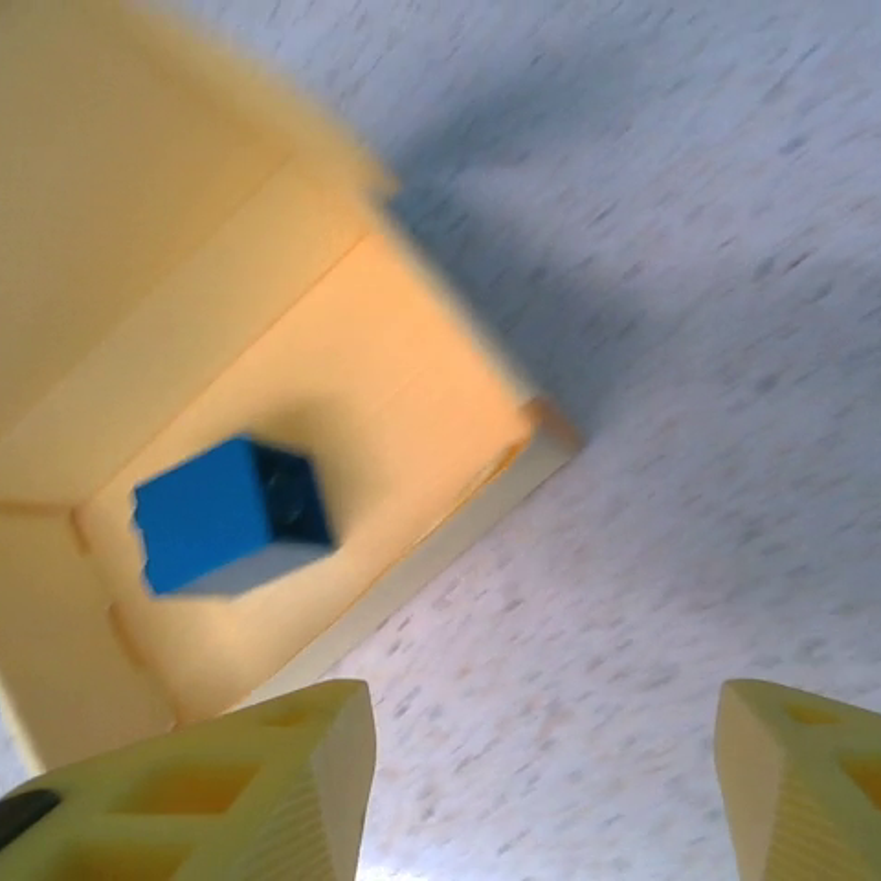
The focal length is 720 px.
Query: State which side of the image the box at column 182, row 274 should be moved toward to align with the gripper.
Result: right
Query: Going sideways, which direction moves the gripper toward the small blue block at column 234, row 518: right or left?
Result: left
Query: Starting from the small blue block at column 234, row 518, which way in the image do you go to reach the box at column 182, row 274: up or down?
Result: up
